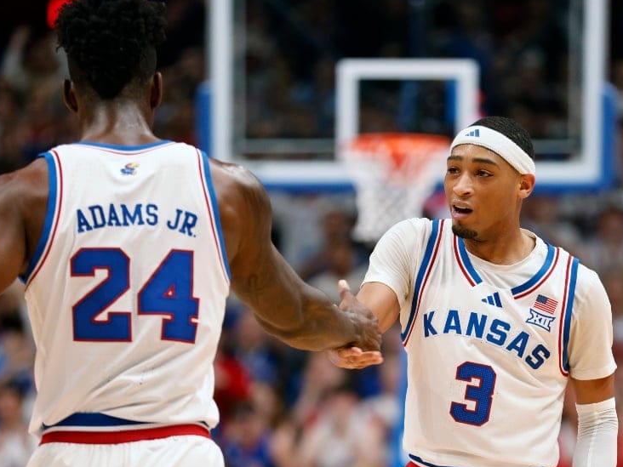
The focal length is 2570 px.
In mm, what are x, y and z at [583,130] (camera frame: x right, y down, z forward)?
(2046, -775, 19375)

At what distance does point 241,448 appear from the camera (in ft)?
73.0

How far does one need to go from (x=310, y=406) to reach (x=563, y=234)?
148 inches

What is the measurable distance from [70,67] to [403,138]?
9.77m

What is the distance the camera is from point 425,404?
1040 cm

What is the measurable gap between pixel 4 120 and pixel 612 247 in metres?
7.00

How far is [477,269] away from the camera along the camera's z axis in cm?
1054

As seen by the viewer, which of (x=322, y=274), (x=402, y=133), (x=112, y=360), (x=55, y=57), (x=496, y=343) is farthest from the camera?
(x=55, y=57)

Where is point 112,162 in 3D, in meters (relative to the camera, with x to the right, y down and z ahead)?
(-0.67, -0.24, 8.64)

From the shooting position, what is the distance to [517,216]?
10609 millimetres

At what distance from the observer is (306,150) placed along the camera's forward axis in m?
19.8

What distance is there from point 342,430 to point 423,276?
11559 mm

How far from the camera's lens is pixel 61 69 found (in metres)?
28.5

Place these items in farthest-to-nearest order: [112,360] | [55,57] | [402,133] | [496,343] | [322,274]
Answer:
[55,57] → [322,274] → [402,133] → [496,343] → [112,360]

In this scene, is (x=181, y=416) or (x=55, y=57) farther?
(x=55, y=57)

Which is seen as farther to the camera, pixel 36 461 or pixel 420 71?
pixel 420 71

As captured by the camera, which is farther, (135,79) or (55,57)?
(55,57)

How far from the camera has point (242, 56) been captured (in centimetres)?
1966

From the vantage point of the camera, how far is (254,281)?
9.49m

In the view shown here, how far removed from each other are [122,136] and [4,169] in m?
17.8

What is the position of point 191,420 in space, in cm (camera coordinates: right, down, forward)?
(-40, 63, 866)

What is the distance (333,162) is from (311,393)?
3.85 m

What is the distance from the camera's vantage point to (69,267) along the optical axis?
837 cm
